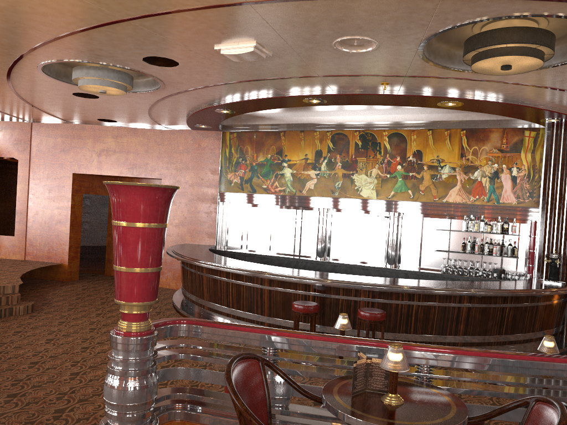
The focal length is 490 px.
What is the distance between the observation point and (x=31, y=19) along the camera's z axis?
4698mm

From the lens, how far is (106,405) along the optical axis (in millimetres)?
2526

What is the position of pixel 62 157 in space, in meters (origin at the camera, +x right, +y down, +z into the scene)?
(-4.99, -1.38, 11.08)

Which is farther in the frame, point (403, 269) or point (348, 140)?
point (348, 140)

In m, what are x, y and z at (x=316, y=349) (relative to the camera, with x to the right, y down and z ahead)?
(0.18, 0.69, 2.62)

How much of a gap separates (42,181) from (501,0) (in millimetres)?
10381

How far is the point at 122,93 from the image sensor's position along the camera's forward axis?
6998 mm

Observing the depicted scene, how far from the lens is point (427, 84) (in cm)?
614

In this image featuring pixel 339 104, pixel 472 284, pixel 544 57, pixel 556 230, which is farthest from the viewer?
pixel 556 230

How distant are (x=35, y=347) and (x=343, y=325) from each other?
4.56 meters

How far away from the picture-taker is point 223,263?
24.9ft

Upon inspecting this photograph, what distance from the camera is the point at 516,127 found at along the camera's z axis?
8.26m

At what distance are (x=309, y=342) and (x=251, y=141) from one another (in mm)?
8219

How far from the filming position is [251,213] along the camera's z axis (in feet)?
35.1

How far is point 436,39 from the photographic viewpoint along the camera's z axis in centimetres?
513

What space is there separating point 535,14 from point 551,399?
3110mm

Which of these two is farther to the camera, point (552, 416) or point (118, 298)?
point (118, 298)

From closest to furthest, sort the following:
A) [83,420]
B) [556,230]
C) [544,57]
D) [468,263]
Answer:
[83,420] → [544,57] → [556,230] → [468,263]

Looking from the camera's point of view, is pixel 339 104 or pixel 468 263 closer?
pixel 339 104

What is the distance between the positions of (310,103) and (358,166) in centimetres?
245

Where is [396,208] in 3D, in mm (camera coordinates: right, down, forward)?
(2098, -204, 9143)

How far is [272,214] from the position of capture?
1047 cm

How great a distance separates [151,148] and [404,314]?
278 inches
